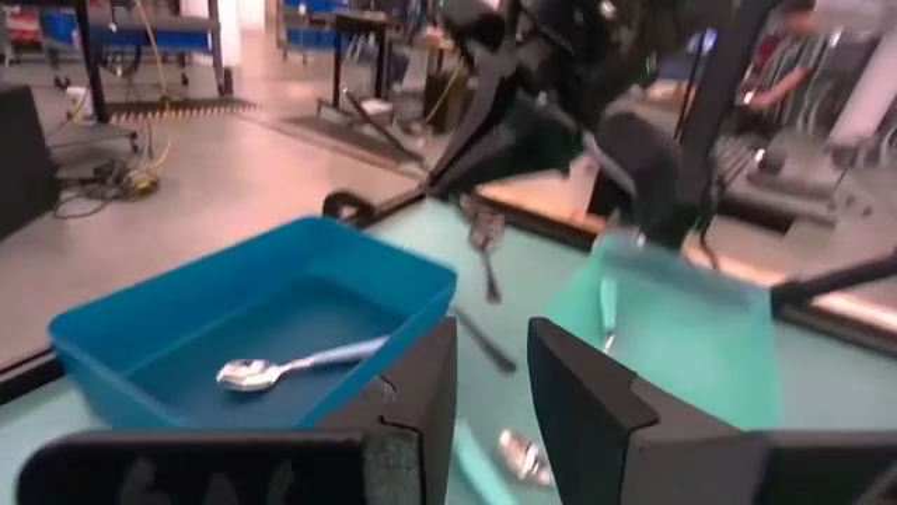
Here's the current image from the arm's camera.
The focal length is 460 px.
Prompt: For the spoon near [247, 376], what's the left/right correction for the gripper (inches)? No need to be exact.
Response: Just about 7 in to the left.

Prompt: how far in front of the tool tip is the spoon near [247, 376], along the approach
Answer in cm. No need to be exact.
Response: Close to 19 cm.

